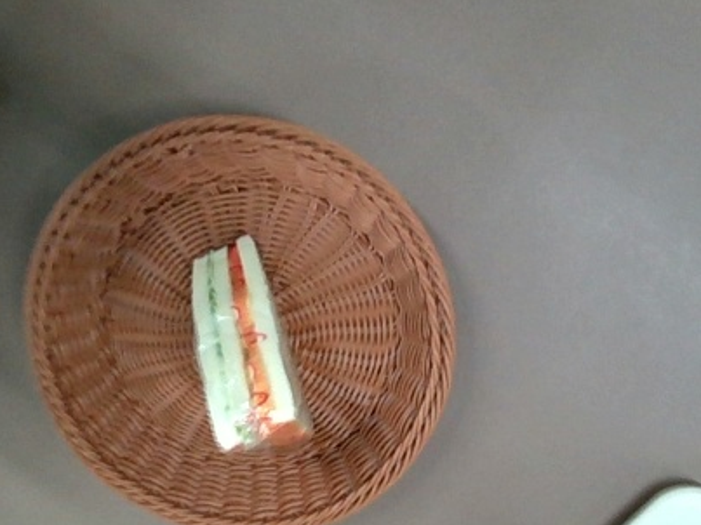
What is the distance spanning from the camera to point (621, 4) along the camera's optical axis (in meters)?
0.450

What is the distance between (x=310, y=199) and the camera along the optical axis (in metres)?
0.477

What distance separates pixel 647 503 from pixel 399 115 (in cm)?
34.4

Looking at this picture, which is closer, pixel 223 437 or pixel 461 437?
pixel 223 437

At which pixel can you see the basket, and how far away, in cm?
[376,214], 45.0 cm

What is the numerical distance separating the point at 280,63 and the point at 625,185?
25.0cm

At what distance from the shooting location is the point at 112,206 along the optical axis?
468mm

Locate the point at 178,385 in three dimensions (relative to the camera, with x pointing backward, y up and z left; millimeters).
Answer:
(-504, -93, 130)

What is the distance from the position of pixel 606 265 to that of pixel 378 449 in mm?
208

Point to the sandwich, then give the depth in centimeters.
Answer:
[247,345], 43.4 centimeters

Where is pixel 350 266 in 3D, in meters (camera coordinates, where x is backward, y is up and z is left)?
(-0.481, -0.004, 0.000)

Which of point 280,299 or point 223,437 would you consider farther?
point 280,299

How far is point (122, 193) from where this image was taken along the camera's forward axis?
465 millimetres

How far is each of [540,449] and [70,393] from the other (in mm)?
348

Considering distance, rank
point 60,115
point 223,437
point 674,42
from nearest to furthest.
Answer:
1. point 223,437
2. point 674,42
3. point 60,115

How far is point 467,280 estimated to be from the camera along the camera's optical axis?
0.486 metres

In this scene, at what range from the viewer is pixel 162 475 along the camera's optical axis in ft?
1.621

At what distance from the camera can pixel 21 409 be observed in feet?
1.763

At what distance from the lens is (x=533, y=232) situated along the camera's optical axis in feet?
1.563
